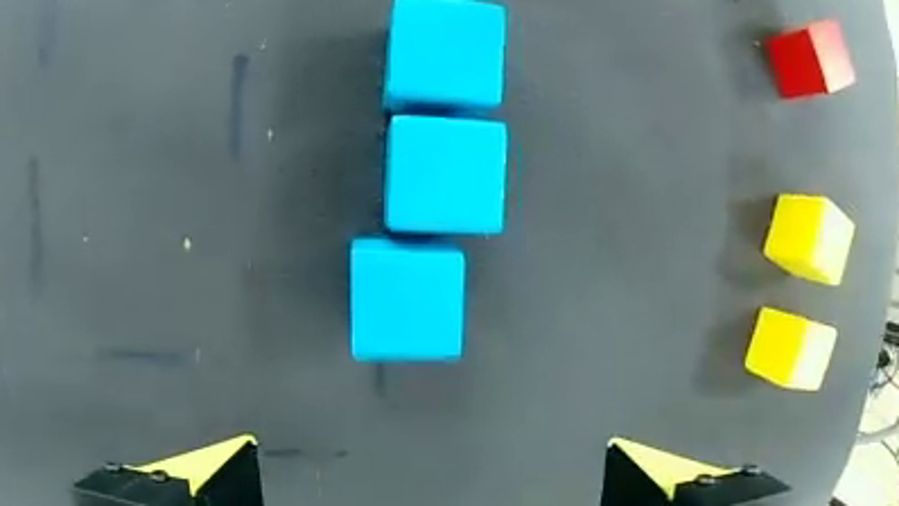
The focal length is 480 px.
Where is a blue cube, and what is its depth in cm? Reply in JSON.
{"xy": [405, 285], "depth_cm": 12.4}
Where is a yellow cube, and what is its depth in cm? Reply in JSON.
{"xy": [807, 240], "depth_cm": 15.2}
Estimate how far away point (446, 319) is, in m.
0.127
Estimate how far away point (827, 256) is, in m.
0.148
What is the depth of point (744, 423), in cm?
19.3
